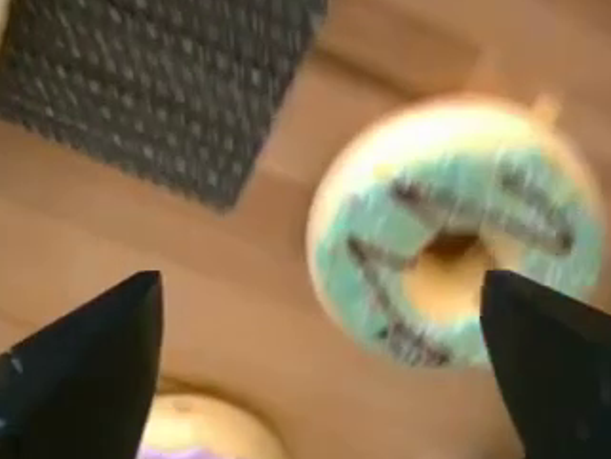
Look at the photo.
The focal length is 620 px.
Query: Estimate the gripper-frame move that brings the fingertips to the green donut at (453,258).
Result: 4.1 cm right, 2.5 cm down, 7.3 cm forward
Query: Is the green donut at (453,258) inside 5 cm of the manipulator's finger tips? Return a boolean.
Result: false
